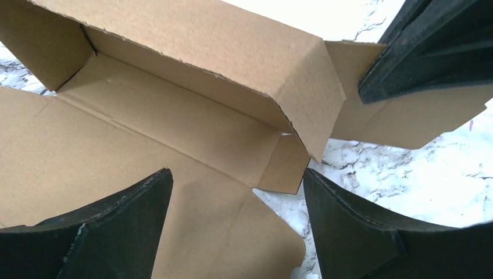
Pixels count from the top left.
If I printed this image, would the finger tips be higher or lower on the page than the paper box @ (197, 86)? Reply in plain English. The finger tips are lower in the image.
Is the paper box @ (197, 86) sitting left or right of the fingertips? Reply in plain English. My answer: left.
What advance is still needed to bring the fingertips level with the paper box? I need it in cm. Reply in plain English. The paper box: 7.8 centimetres.
